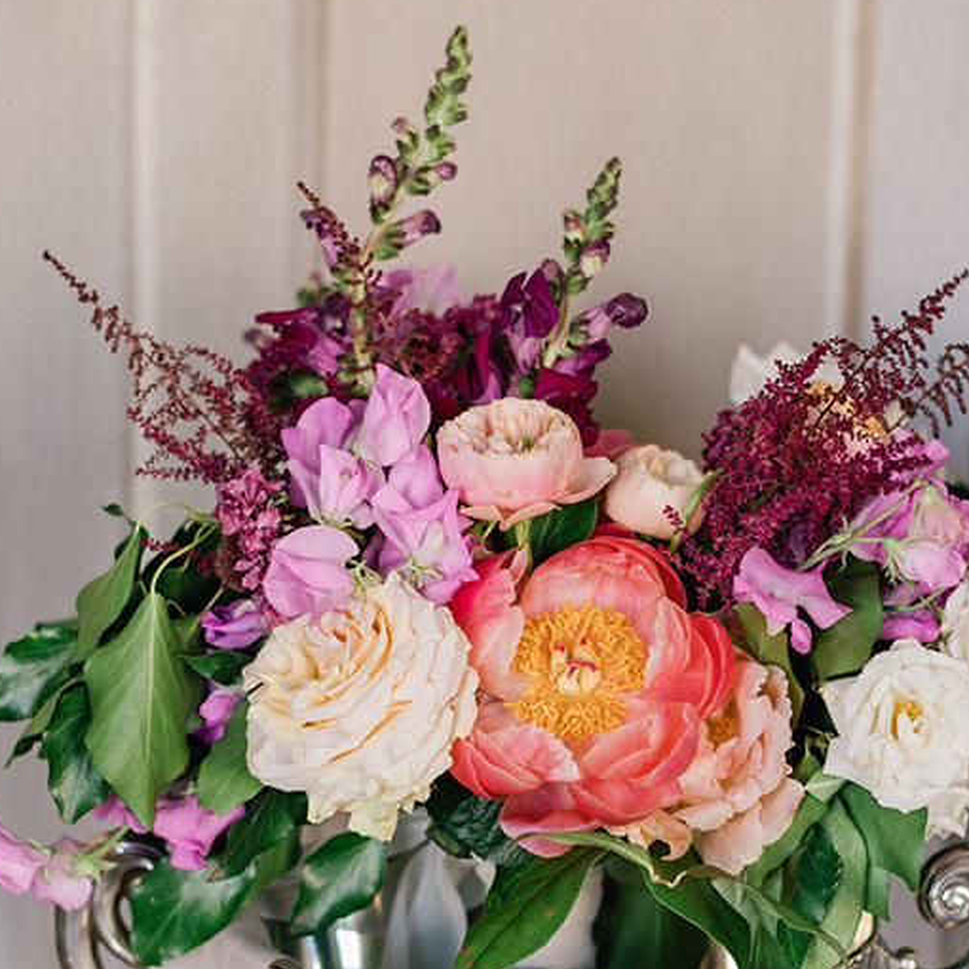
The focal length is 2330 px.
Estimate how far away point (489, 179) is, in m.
1.122
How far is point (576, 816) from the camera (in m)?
0.781
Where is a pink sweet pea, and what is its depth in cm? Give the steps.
Position in the image: (422, 529)
Opposite edges: (405, 456), (441, 603)
Apparent size = sqrt((441 - 405)**2 + (603 - 456)**2) = 151 px
Physical size ~ 5.0 cm
Distance from the camera = focal length * physical size / apparent size = 2330 * 5.0 / 151 = 77.2 cm
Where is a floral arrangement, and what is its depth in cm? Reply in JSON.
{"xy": [540, 616], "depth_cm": 77.6}
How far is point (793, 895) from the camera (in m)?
0.845
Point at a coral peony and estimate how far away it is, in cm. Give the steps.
Position in the image: (586, 686)
Opposite edges: (548, 850), (620, 538)
Apparent size = sqrt((620 - 548)**2 + (850 - 538)**2) = 320 px
Physical size ~ 10.6 cm
Distance from the camera = focal length * physical size / apparent size = 2330 * 10.6 / 320 = 77.2 cm
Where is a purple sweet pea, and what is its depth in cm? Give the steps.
Position in the image: (329, 462)
Opposite edges: (316, 398), (344, 523)
Apparent size = sqrt((344 - 316)**2 + (523 - 398)**2) = 128 px
Physical size ~ 4.4 cm
Distance from the camera = focal length * physical size / apparent size = 2330 * 4.4 / 128 = 80.1 cm
